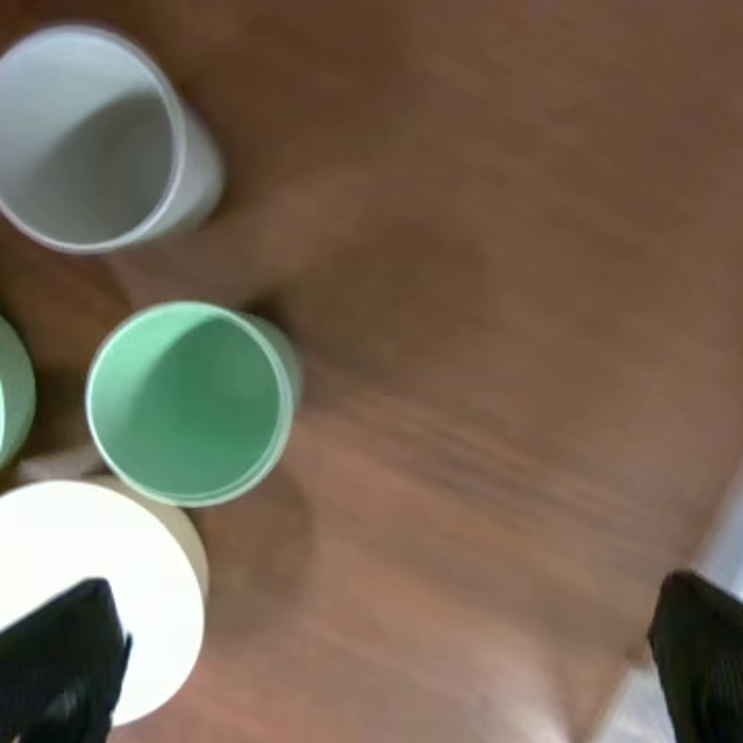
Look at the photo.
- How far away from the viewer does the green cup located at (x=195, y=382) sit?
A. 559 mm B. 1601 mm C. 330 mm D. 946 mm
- C
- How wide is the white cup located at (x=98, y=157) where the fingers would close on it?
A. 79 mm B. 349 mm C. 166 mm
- A
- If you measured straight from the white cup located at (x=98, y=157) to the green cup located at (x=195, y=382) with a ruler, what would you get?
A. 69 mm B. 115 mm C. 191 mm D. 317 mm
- B
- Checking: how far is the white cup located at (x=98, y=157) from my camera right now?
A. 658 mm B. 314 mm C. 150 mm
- B
